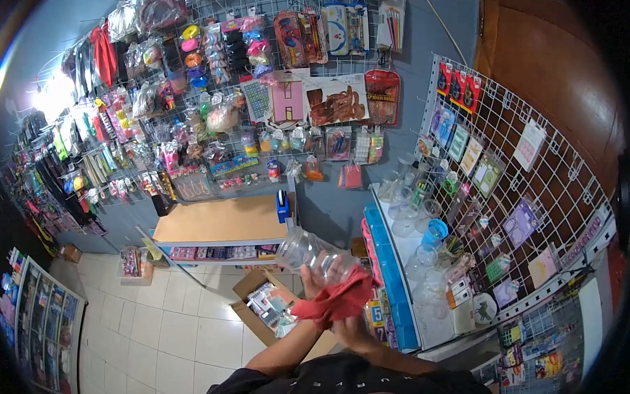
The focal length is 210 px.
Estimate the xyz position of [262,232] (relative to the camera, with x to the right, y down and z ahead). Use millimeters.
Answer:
(-299, 200, 1183)

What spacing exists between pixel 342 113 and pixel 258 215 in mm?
711

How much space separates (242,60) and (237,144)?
428mm

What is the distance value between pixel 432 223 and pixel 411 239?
0.472 feet

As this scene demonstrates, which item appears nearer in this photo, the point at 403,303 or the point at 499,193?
the point at 499,193

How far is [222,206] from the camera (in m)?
1.132

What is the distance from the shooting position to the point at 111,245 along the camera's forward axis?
1418 millimetres

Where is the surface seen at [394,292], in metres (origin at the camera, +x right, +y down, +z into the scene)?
(0.364, 0.433, 0.857)

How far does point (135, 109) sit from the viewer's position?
1.966 ft

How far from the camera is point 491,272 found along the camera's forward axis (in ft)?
1.791

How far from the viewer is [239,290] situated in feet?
2.959

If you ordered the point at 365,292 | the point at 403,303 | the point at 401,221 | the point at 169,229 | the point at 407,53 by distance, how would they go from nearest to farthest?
the point at 365,292 → the point at 407,53 → the point at 403,303 → the point at 401,221 → the point at 169,229

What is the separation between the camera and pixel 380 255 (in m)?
1.050

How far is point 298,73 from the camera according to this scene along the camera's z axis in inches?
28.12

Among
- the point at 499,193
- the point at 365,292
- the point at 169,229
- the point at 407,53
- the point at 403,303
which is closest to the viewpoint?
the point at 365,292

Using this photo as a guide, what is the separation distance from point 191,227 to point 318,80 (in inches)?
41.59

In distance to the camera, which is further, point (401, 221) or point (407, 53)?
point (401, 221)

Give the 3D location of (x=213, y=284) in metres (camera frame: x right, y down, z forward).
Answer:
(-0.837, 0.723, 1.523)

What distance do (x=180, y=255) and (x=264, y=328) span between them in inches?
29.14

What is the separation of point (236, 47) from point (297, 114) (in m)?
0.382

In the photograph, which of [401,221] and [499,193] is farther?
[401,221]

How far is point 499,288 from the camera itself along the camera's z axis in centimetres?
47.9

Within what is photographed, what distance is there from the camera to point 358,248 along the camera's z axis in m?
1.590
